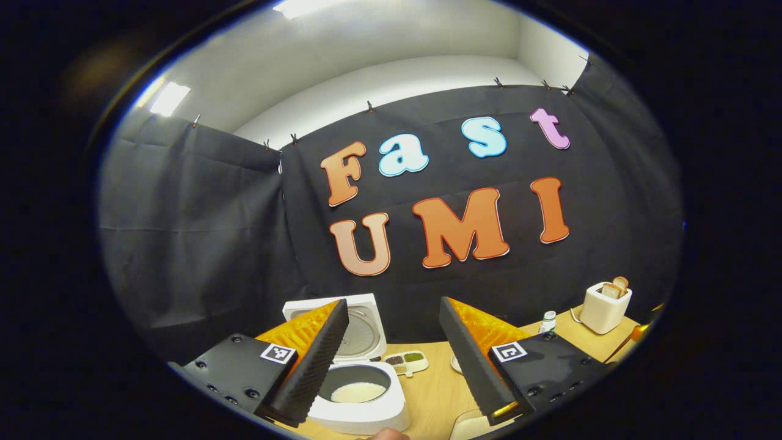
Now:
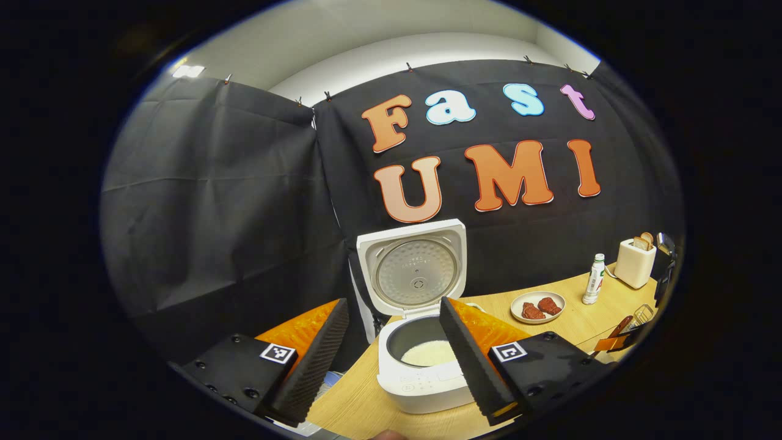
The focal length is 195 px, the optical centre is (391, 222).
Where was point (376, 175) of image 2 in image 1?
[331, 228]
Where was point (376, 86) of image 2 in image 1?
[336, 130]
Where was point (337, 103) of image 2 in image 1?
[301, 147]
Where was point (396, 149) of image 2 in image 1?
[348, 203]
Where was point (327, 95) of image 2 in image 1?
[293, 138]
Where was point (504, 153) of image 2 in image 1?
[454, 205]
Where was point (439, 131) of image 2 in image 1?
[390, 184]
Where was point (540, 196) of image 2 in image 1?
[494, 249]
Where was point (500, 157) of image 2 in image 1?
[449, 211]
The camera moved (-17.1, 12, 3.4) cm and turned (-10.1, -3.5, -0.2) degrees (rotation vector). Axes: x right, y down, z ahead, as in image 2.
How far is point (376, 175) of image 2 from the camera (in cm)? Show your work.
Same point in image 1: (331, 228)
Lens distortion: too large to triangulate
Depth ≈ 94.8 cm
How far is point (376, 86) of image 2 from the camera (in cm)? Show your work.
Same point in image 1: (336, 130)
Lens distortion: too large to triangulate
Depth ≈ 86.9 cm
